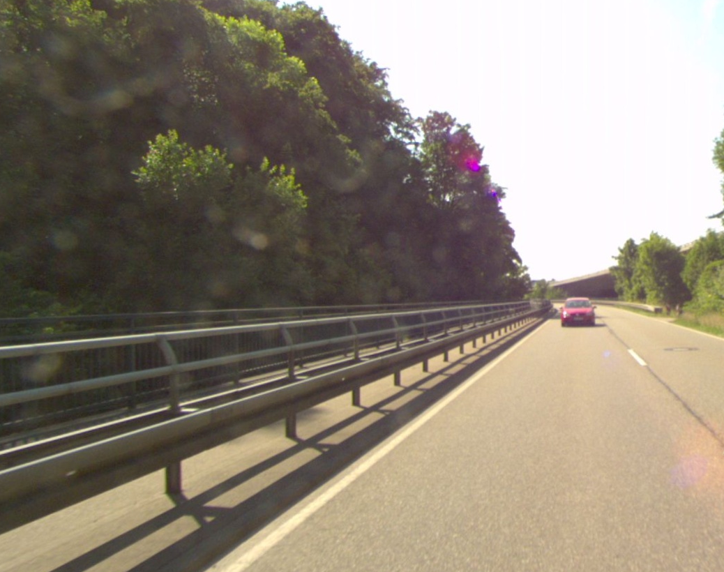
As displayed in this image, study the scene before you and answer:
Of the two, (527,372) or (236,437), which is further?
(527,372)

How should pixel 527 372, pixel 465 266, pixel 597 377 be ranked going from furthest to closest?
pixel 465 266
pixel 527 372
pixel 597 377

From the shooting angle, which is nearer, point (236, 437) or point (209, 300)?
point (236, 437)

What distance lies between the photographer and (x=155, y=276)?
2298 cm

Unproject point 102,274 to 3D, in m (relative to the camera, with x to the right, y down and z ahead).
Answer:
(-8.85, -0.39, 28.19)

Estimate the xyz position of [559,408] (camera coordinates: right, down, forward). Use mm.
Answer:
(2922, 1828, 9035)

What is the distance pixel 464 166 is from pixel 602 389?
4813 centimetres

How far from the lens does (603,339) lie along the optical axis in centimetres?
2185

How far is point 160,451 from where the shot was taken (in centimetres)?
542

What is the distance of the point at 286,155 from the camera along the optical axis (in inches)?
1300

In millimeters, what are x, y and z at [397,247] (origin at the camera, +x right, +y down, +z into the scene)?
(3569, -3147, 54610)

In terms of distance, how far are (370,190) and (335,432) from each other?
49422mm

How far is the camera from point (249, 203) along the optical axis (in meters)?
24.5

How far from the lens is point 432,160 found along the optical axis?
5778 centimetres

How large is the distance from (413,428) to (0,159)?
22317mm

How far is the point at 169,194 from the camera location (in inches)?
912

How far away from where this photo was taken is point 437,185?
55.4 m

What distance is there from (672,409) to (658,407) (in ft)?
0.90

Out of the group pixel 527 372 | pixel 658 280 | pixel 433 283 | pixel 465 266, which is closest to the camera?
pixel 527 372

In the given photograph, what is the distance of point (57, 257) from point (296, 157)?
1127 cm

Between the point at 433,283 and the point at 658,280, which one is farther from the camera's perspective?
the point at 658,280

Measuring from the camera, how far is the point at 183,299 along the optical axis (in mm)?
23189

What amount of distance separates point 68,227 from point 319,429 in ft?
64.8
